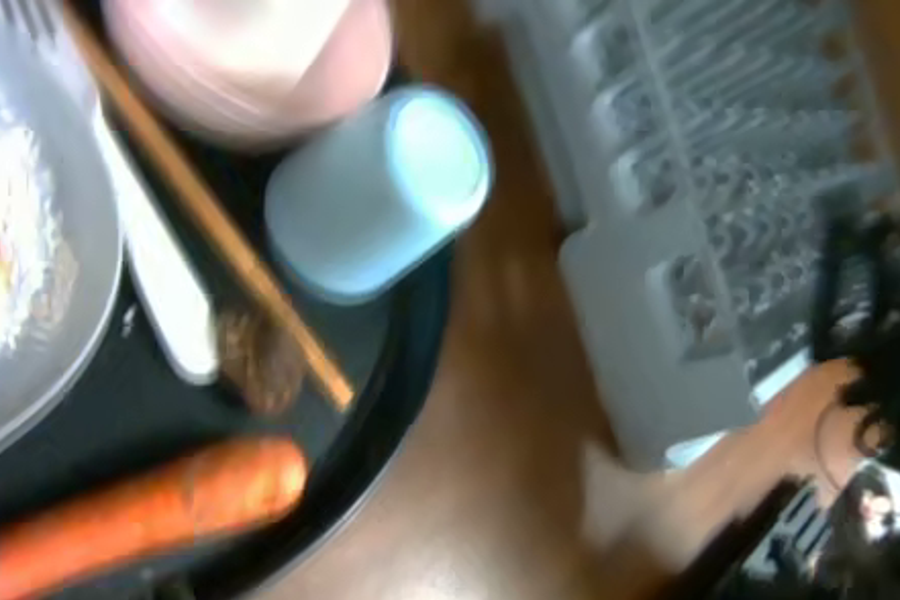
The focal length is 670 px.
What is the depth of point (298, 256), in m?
0.302
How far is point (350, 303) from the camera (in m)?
0.319
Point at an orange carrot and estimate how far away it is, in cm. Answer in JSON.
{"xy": [223, 490], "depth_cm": 23.8}
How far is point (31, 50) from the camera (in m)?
0.238
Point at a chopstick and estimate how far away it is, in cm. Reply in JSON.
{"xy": [160, 150], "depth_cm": 26.9}
